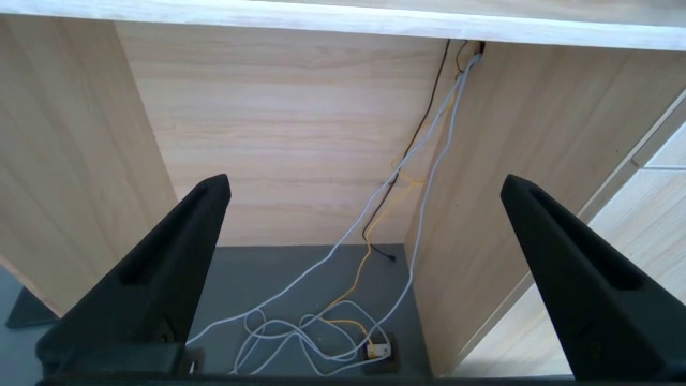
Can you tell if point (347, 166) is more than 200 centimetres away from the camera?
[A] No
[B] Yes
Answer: [A]
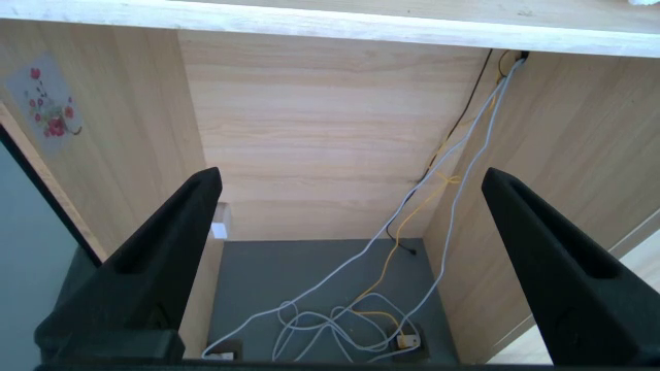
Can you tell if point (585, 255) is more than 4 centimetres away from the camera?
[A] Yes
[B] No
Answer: [A]
